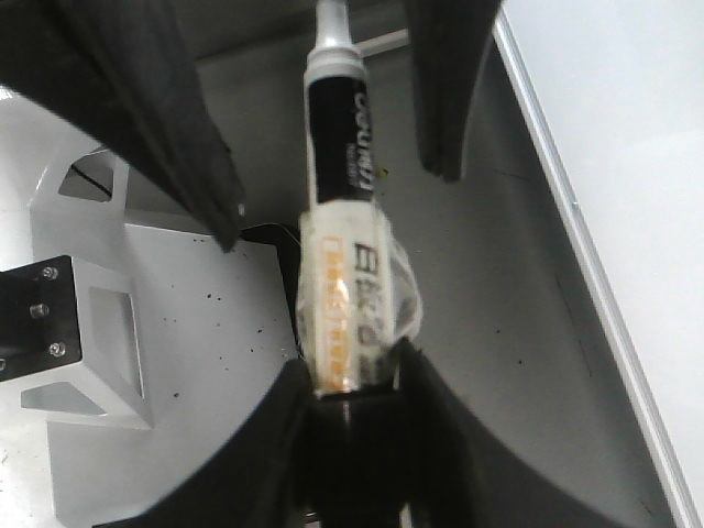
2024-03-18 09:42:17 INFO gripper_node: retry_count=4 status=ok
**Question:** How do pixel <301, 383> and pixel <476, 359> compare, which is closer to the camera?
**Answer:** pixel <301, 383>

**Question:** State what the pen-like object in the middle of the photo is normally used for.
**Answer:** Writing or drawing marks

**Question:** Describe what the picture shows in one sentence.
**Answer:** Dark gripper fingers surround a pen-like marker with a black band and a wrapped white and orange label, with a grey surface and a white bracket-like part behind it.

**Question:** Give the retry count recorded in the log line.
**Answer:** 4 retries

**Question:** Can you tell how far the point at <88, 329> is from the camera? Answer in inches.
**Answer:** about 14.6 inches

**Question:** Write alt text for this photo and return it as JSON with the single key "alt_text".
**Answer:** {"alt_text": "Close-up from a gripper camera of a marker with a black and white label, held upright between dark fingers above a grey surface."}

